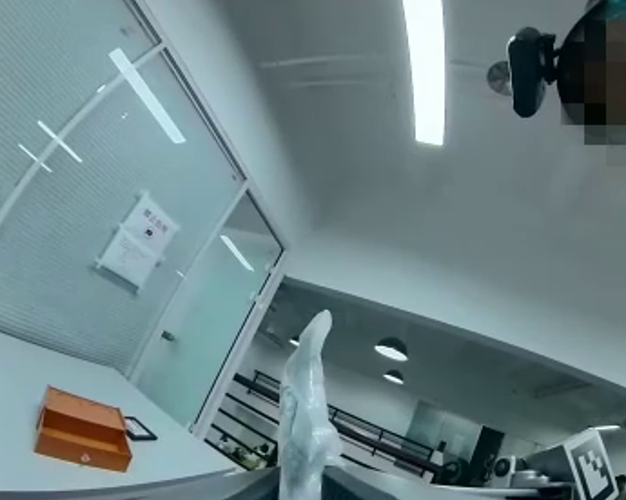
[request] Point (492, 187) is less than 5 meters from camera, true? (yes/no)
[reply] Yes
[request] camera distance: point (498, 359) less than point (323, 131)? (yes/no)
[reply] No
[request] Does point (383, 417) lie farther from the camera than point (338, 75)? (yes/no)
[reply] Yes
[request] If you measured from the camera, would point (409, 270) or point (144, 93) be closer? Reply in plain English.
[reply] point (144, 93)
